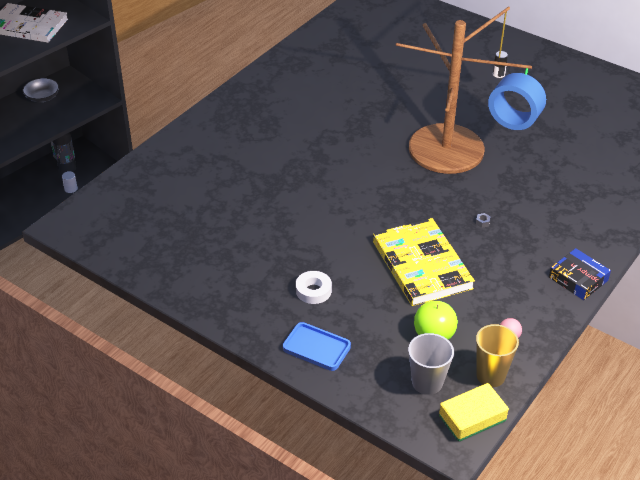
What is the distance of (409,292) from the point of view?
194.8 centimetres

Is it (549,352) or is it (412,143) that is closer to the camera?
(549,352)

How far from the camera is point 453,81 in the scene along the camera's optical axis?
7.041ft

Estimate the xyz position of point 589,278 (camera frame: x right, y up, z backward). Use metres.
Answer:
(0.493, -0.070, -1.967)

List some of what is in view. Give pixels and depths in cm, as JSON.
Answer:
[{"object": "box", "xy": [579, 274], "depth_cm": 197.4}, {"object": "book", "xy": [422, 262], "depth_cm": 200.3}]

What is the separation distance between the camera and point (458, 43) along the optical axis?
2.085m

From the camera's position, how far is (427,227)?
2073 mm

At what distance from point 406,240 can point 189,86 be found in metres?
2.029

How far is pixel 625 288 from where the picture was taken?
2899mm

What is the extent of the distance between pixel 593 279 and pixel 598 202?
0.833 ft

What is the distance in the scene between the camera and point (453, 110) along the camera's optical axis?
2196mm

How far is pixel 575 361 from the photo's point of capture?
296.3cm

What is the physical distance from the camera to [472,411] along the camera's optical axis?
173.8 cm

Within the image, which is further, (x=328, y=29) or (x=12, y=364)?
(x=328, y=29)

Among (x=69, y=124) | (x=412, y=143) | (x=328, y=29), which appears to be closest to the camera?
(x=412, y=143)

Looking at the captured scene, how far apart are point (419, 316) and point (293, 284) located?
262 mm

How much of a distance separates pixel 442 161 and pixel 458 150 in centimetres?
5.2

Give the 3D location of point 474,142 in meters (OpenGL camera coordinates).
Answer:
(0.327, 0.207, -2.278)
